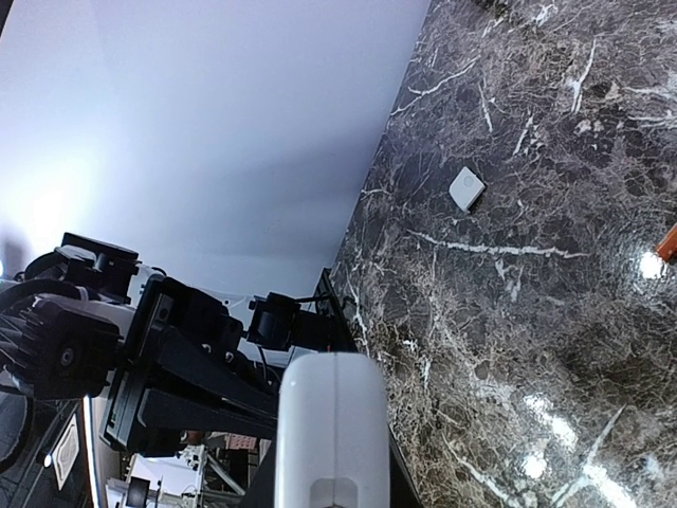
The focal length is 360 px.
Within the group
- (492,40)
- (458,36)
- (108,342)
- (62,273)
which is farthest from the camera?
(458,36)

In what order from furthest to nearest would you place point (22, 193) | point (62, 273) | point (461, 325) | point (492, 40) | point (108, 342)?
point (22, 193), point (492, 40), point (461, 325), point (62, 273), point (108, 342)

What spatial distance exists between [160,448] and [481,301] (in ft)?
0.849

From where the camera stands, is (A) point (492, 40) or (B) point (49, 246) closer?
(A) point (492, 40)

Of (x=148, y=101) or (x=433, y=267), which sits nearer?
(x=433, y=267)

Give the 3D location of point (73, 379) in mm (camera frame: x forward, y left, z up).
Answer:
(109, 97, -47)

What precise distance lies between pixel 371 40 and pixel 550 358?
0.668 metres

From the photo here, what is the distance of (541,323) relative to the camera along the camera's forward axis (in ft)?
0.705

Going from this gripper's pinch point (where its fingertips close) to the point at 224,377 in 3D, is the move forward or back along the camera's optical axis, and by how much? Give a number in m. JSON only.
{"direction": "forward", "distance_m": 0.061}

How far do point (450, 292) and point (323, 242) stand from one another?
46.2 cm

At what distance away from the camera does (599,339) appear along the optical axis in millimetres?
165

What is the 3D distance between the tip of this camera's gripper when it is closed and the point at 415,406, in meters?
0.265

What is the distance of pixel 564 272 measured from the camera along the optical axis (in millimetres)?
206

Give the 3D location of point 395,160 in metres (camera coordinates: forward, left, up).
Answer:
(0.572, -0.109, 0.154)

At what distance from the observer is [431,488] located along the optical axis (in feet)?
0.199

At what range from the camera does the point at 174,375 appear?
0.166 metres

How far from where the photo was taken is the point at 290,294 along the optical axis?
0.812 meters

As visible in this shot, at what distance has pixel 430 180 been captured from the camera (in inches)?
17.11

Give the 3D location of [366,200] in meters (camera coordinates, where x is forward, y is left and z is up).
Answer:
(0.659, -0.070, 0.100)

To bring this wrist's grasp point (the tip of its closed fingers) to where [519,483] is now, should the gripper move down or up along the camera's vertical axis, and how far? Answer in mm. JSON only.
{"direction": "down", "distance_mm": 95}

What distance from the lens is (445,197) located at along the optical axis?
38.6 centimetres

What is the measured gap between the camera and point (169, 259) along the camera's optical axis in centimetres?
74.2

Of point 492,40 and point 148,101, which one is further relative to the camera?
point 148,101

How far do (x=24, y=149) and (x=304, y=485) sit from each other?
0.916 m

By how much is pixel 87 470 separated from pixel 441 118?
609.2 cm

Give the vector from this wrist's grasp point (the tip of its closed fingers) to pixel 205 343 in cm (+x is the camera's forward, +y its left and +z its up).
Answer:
(10.3, 7.1, 0.1)

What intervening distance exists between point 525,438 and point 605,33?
12.01 inches
